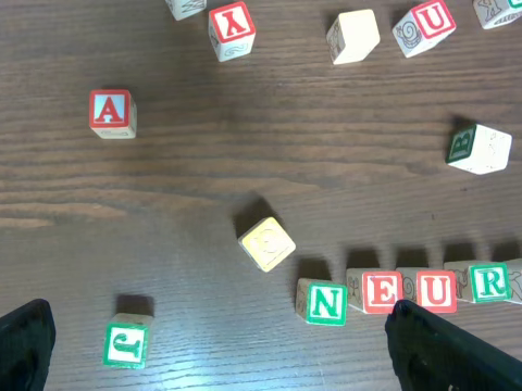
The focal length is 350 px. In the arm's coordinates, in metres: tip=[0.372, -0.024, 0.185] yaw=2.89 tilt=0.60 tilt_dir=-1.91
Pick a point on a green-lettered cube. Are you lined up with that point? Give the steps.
Green-lettered cube: at (126, 344)
Spot straight below the gripper: (201, 272)
Offset right in the image ≈ -0.052 m
Offset up in the image ≈ -0.050 m
Image right, in the arm's axes = (cos(yaw), sin(yaw)) = (cos(2.89), sin(2.89)) = (-0.969, 0.249)
Image up, in the arm's axes = (-sin(yaw), cos(yaw)) = (-0.249, -0.969)
Move = offset right × image right + offset up × image up = -0.052 × (-0.969, 0.249) + (-0.050) × (-0.249, -0.969) = (0.063, 0.036) m
Target = tip + move = (0.372, -0.024) + (0.063, 0.036) = (0.435, 0.012) m
Distance to move = √(0.063² + 0.036²) = 0.073 m
Lined up (within 0.02 m)? 0.073 ≥ 0.02, so no
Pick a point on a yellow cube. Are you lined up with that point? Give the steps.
Yellow cube: at (266, 243)
Spot straight below the gripper: (201, 272)
Offset right in the image ≈ 0.047 m
Offset up in the image ≈ 0.022 m
Image right, in the arm's axes = (cos(yaw), sin(yaw)) = (cos(2.89), sin(2.89)) = (-0.969, 0.249)
Image up, in the arm's axes = (-sin(yaw), cos(yaw)) = (-0.249, -0.969)
Move = offset right × image right + offset up × image up = 0.047 × (-0.969, 0.249) + 0.022 × (-0.249, -0.969) = (-0.051, -0.010) m
Target = tip + move = (0.372, -0.024) + (-0.051, -0.010) = (0.321, -0.034) m
Distance to move = √((-0.051)² + (-0.010)²) = 0.052 m
Lined up (within 0.02 m)? 0.052 ≥ 0.02, so no
